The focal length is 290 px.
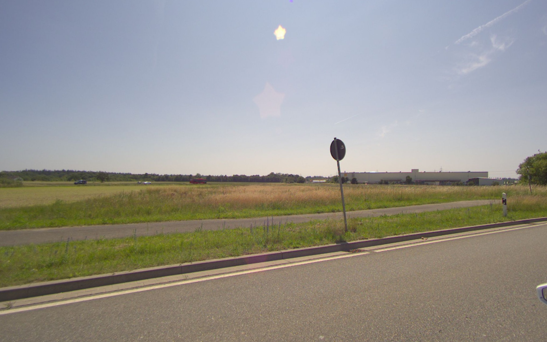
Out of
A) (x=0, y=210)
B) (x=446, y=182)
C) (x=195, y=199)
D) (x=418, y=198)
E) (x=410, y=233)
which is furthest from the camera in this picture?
(x=446, y=182)

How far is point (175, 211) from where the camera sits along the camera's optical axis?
39.4 ft

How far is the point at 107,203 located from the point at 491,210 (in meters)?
18.0

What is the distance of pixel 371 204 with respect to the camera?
1717cm

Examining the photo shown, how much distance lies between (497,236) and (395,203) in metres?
11.0

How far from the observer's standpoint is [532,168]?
37.6m

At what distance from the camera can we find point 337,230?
26.4 feet

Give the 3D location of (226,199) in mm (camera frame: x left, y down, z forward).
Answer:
(2416, 1442, 14808)

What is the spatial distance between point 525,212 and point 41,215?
762 inches

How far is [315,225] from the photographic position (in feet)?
28.2

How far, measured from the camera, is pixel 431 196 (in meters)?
24.1

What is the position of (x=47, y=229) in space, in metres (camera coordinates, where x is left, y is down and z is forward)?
(6.47, 1.60, 8.15)

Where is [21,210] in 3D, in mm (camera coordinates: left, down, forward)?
(8807, 1347, 9987)

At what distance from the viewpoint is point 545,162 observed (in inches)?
1466

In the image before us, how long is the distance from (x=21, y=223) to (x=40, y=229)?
141 centimetres

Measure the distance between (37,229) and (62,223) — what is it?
1170 mm

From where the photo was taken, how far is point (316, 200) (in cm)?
1725

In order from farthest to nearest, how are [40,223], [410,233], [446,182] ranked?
1. [446,182]
2. [40,223]
3. [410,233]

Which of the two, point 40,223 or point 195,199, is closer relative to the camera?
point 40,223

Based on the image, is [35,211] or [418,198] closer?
[35,211]

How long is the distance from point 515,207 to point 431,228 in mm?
10248

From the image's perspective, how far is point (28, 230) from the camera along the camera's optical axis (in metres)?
7.86
